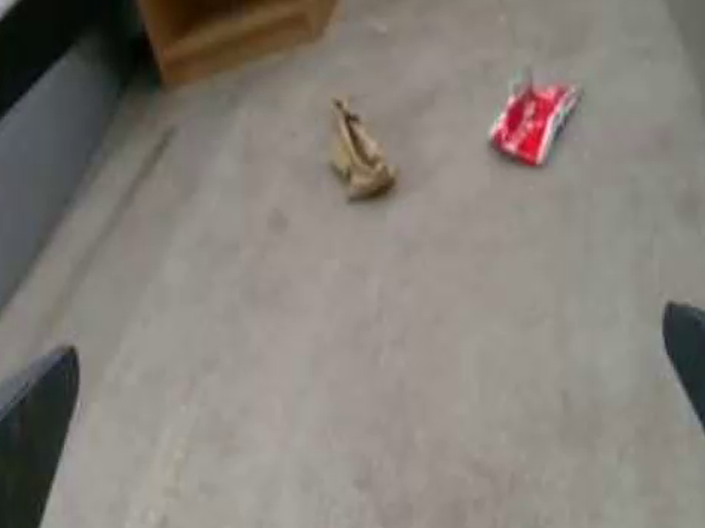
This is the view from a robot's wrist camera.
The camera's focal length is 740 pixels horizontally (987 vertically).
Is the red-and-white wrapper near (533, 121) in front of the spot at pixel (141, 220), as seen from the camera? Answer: yes
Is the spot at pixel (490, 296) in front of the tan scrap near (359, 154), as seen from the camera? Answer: yes
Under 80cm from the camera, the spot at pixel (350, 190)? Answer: no
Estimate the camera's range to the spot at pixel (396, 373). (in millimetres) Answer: Depth: 790mm.
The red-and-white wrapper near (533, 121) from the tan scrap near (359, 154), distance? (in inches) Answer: 9.9in
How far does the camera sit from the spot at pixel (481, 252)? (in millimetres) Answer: The depth is 888mm.
